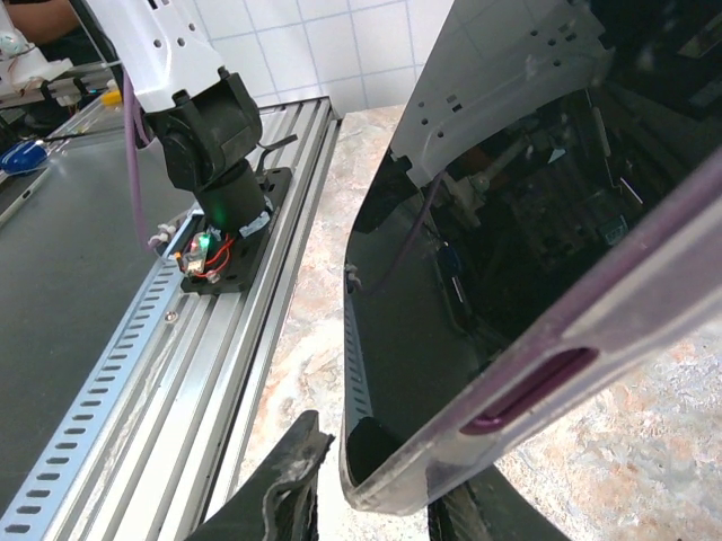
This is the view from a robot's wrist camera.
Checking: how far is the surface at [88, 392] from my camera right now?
348 millimeters
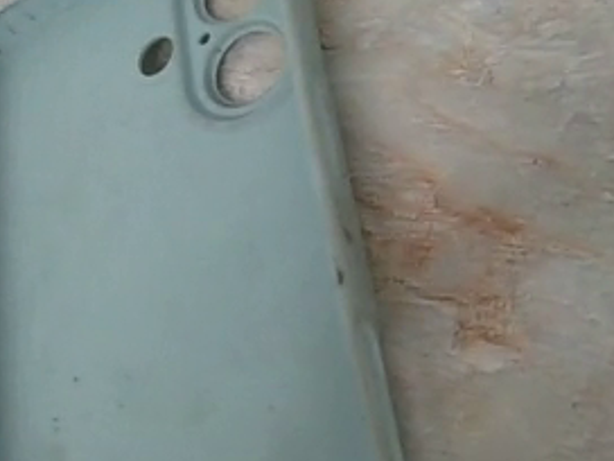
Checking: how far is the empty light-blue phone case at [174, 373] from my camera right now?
145 millimeters
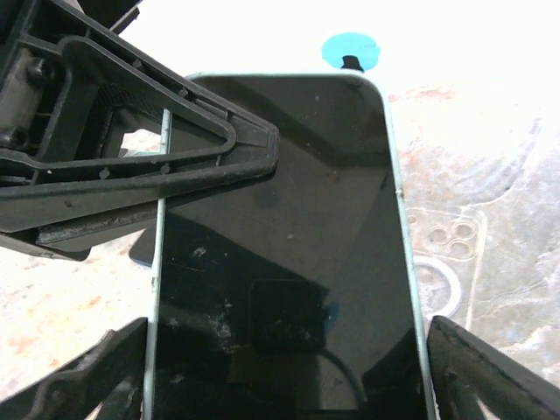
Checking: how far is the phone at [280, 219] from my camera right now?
99 millimeters
